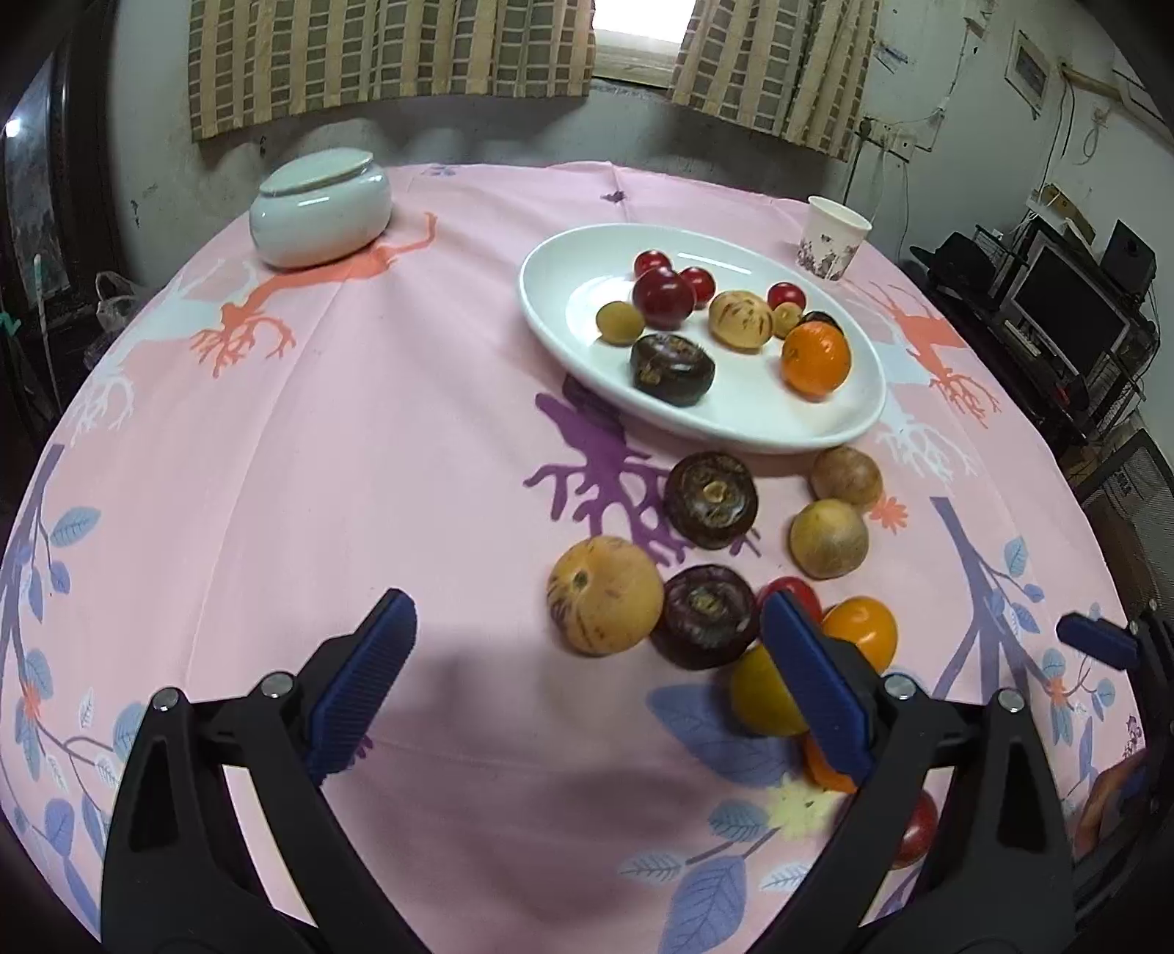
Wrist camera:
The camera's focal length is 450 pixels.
Input: If rows were numbered upward starting from the bottom edge, which of the white ceramic jar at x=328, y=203 or the dark purple fruit at x=706, y=627 would be in a higher-numbered row? Format: JSON
Output: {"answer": "the white ceramic jar"}
Input: When carrying the tan mottled fruit at x=605, y=591 past obstacles, does the arm need more clearance than with the white ceramic jar? Format: JSON
Output: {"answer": "no"}
Input: If this were one lens of a stereo pair, which would show the larger disparity between left and right images: the tan mottled fruit at x=605, y=591 or the white ceramic jar? Format: JSON
Output: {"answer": "the tan mottled fruit"}
Input: Which way in the image would the dark purple fruit at x=706, y=627 need to slide to cover the white ceramic jar, left or right? Format: JSON
Output: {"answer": "left"}
Input: After rotating the image 180 degrees, does the tan mottled fruit at x=605, y=591 appear to the left of the white ceramic jar? Format: JSON
Output: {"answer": "yes"}
